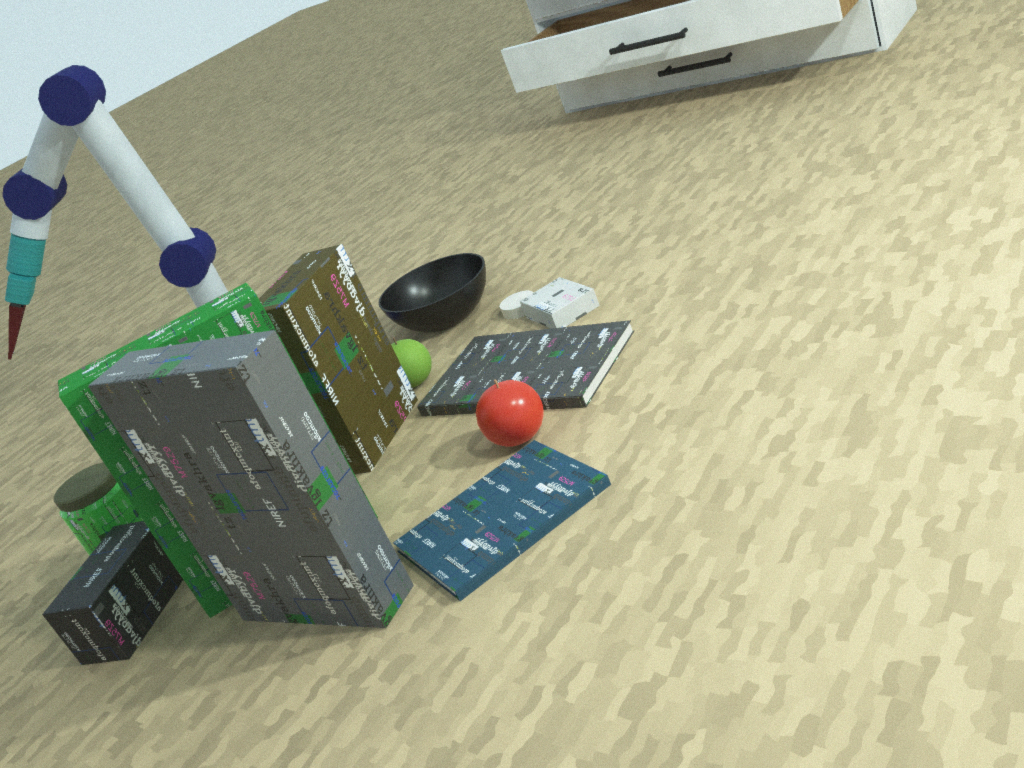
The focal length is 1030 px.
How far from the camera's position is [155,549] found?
3.643 ft

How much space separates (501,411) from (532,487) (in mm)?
102

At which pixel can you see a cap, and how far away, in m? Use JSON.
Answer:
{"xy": [514, 305], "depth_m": 1.407}

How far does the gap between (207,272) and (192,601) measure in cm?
63.5

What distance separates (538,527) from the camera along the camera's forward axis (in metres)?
0.961

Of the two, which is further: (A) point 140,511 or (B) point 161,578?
(B) point 161,578

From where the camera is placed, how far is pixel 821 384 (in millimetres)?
1009

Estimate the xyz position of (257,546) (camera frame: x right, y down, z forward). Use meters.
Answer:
(-0.233, 0.149, 0.942)

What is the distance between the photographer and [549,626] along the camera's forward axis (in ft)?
2.816

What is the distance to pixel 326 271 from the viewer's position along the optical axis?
1.169 m

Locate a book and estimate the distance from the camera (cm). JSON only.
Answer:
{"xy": [500, 517], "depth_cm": 99.7}

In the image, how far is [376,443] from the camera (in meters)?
1.209

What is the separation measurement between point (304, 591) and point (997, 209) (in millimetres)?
870

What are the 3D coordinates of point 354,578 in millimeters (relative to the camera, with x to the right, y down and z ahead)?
(-139, 172, 910)

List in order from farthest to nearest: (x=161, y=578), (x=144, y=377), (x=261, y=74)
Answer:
(x=261, y=74) > (x=161, y=578) > (x=144, y=377)

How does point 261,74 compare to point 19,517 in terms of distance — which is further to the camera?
point 261,74

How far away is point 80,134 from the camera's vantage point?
146.1 centimetres

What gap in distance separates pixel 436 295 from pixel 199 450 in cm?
69.3

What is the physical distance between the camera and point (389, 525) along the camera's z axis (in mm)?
1081
